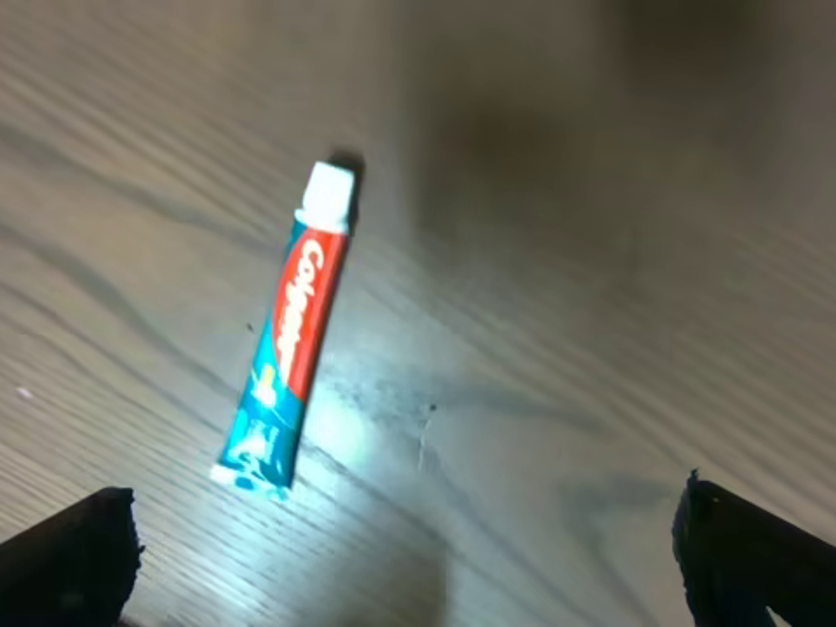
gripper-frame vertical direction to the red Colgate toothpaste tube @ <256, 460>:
down
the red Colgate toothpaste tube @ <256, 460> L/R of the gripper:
left
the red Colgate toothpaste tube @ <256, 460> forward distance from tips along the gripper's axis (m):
0.120
